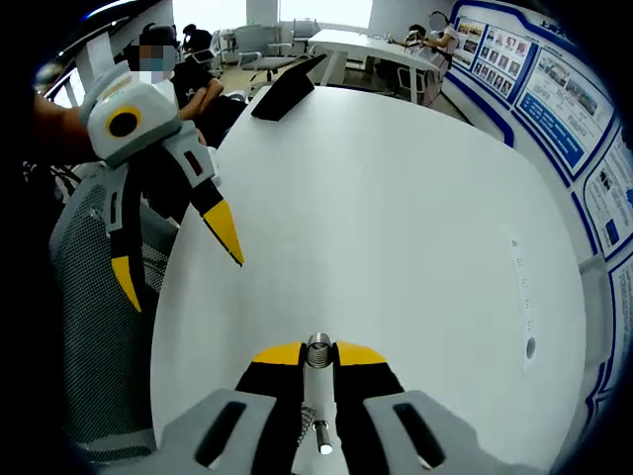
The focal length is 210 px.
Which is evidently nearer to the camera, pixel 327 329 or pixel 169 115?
pixel 169 115

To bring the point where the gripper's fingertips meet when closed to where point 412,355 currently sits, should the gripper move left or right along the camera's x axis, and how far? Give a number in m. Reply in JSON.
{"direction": "right", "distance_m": 0.102}

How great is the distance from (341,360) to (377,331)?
147 millimetres

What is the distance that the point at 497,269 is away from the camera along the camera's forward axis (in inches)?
10.05

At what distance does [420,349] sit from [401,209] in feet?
0.638

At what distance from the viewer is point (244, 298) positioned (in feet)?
0.710

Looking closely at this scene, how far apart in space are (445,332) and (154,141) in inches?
14.23

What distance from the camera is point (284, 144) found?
33.6cm

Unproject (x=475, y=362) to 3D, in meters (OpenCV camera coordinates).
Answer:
(0.209, 0.159, 0.190)

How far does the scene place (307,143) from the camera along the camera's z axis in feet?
1.115

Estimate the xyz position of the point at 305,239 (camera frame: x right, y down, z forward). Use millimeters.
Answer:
(-19, -6, 254)

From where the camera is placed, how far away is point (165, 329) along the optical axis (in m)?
0.187

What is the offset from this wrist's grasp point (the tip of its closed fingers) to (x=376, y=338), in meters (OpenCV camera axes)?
(0.057, 0.041, 0.081)

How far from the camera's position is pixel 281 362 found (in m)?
0.078

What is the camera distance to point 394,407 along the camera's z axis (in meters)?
0.047

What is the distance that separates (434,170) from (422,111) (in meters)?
0.300

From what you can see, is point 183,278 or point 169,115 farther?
point 183,278

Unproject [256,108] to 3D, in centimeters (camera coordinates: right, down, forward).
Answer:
(-13.2, -28.2, 35.0)

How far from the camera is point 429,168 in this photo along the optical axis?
341 mm

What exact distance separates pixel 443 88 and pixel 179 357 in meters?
4.356

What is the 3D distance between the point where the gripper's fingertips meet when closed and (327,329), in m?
0.087

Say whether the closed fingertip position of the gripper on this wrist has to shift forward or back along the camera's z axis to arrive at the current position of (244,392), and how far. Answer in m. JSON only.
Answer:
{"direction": "back", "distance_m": 0.070}

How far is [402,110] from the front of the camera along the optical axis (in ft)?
1.479

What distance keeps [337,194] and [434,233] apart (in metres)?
0.154

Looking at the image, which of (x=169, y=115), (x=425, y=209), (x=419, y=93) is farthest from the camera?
(x=419, y=93)

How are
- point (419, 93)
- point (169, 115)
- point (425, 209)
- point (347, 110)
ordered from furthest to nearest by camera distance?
point (419, 93) > point (347, 110) > point (425, 209) > point (169, 115)

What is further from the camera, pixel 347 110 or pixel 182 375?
pixel 347 110
